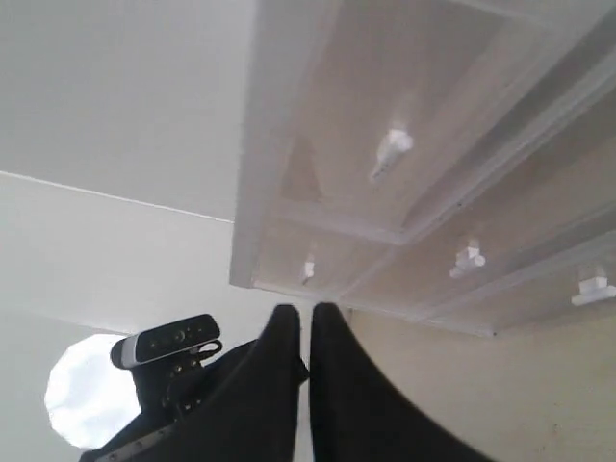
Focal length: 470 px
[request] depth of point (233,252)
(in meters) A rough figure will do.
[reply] 0.32 m
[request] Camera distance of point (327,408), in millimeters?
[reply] 73 mm
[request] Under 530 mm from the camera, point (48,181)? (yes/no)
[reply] No
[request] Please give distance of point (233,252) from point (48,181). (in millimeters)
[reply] 825 mm
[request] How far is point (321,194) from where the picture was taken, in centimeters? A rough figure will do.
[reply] 24 cm
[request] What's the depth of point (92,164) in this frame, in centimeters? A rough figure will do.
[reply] 87 cm
